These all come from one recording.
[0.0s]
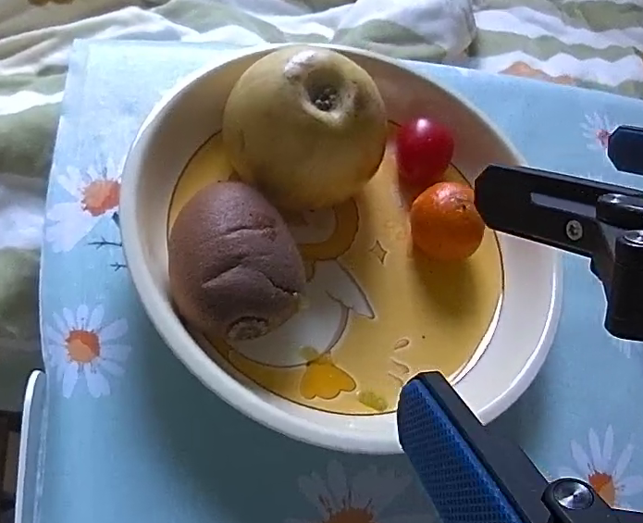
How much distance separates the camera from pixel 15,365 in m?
Approx. 0.397 metres.
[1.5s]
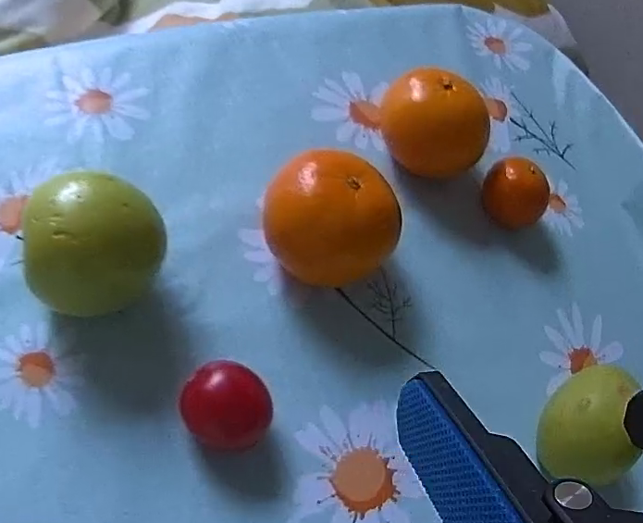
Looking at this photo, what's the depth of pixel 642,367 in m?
Approx. 0.281 metres.
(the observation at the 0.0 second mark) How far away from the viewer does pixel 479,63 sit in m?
Approx. 0.681 metres.
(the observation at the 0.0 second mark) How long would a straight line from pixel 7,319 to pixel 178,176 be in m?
Approx. 0.222 metres.
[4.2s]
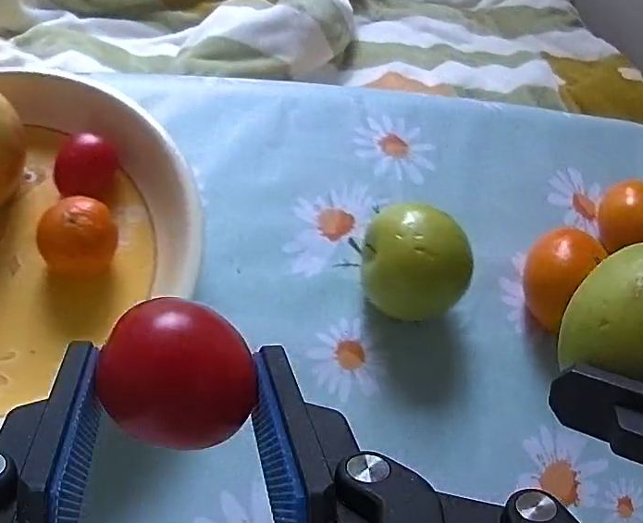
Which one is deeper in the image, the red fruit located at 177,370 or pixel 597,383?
Pixel 597,383.
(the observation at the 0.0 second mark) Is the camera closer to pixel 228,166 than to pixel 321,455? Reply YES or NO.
NO.
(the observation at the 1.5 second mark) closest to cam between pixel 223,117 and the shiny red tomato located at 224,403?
The shiny red tomato located at 224,403.
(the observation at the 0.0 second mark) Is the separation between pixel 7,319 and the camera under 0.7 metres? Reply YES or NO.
YES.
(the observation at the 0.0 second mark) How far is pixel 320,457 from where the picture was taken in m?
Approx. 0.218 metres.
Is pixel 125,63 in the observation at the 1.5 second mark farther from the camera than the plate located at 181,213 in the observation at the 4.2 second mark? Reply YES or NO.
YES.
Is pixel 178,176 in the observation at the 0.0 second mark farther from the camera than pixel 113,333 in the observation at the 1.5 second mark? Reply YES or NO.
YES.
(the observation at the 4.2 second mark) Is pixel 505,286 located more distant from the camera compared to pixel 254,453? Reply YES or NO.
YES.
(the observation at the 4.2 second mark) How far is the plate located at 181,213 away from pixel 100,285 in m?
Approx. 0.049 metres.
